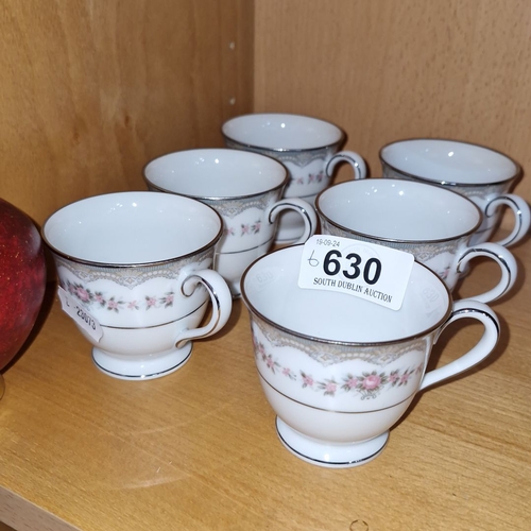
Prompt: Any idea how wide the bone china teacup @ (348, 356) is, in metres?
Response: around 0.093 m

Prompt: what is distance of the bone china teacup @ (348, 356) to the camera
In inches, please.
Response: around 14.7 in

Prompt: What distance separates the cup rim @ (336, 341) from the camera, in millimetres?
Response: around 369 mm

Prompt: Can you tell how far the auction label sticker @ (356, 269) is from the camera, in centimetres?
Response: around 42.2 cm

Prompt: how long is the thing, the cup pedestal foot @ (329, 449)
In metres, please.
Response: around 0.042 m

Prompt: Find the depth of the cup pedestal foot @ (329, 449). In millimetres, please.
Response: around 413 mm

